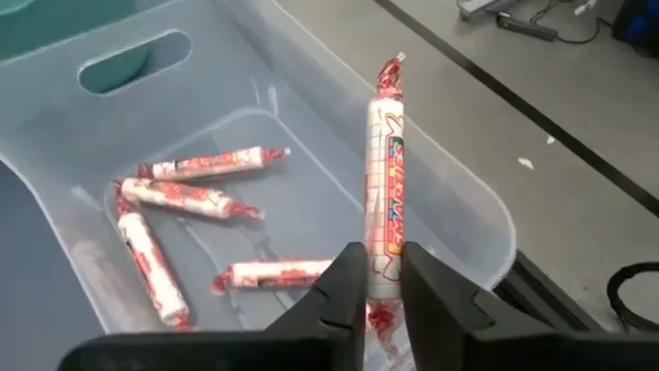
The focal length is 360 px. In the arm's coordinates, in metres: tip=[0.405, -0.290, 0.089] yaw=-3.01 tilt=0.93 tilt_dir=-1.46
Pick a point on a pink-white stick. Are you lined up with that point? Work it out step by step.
Pink-white stick: at (383, 184)
Spot straight below the gripper: (387, 256)
Error right in the image: about -0.002 m
Error up in the image: about 0.017 m
Image right, in the arm's axes = (cos(yaw), sin(yaw)) = (cos(-3.01), sin(-3.01)) = (-0.991, -0.131)
Image up, in the arm's axes = (-sin(yaw), cos(yaw)) = (0.131, -0.991)
Move = error right * image right + error up * image up = -0.002 * (-0.991, -0.131) + 0.017 * (0.131, -0.991) = (0.004, -0.017) m
Goal = tip + move = (0.405, -0.290) + (0.004, -0.017) = (0.409, -0.307) m
Length of the move = sqrt(0.004^2 + (-0.017)^2) = 0.017 m
Lined up (within 0.02 m)? 0.017 < 0.02, so yes
